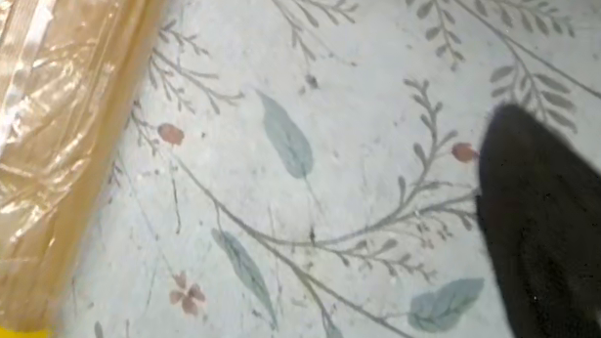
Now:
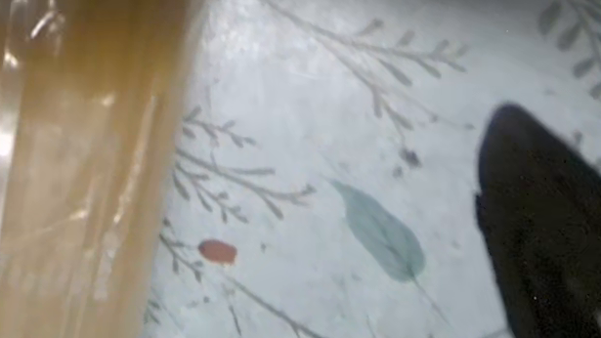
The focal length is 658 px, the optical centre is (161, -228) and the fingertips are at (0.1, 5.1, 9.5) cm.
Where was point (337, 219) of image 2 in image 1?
[257, 121]
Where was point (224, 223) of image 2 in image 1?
[178, 111]
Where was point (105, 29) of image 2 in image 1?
out of view
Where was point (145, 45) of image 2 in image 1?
out of view
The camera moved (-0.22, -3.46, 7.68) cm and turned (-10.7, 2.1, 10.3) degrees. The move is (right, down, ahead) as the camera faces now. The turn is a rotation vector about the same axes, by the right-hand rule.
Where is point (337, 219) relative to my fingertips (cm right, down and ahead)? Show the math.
Match in image 1: (257, 121)
Lens distortion: small
With the camera's turn undone = (257, 121) rotated by (10.7, -2.1, -10.3) degrees = (272, -43)
Disparity in y = -43 - 219 = -262 px
Pixels from centre = -43 - (-228) = 185 px
Depth = (focal length · move down - pixels from centre · move ahead) / disparity = (658 · (-3.46) - 185 · 7.68) / (-262) = (-2276.68 - 1420.8) / (-262) = -3697.48 / (-262) = 14.1 cm
Right of the camera ≈ 3.8 cm
Down from the camera ≈ 9.0 cm
Offset = (right, down, depth) - fingertips = (3.8, 9.0, 14.1) - (0.1, 5.1, 9.5) = (3.7, 3.9, 4.6) cm
Would closing now pinch that exact spot? no
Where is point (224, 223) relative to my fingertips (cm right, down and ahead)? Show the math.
Match in image 1: (178, 111)
Lens distortion: small
With the camera's turn undone = (178, 111) rotated by (10.7, -2.1, -10.3) degrees = (199, -38)
Disparity in y = -38 - 223 = -261 px
Pixels from centre = -38 - (-228) = 190 px
Depth = (focal length · move down - pixels from centre · move ahead) / disparity = (658 · (-3.46) - 190 · 7.68) / (-261) = (-2276.68 - 1459.2) / (-261) = -3735.88 / (-261) = 14.3 cm
Right of the camera ≈ 1.4 cm
Down from the camera ≈ 9.2 cm
Offset = (right, down, depth) - fingertips = (1.4, 9.2, 14.3) - (0.1, 5.1, 9.5) = (1.3, 4.1, 4.8) cm
Would closing now pinch that exact spot? no
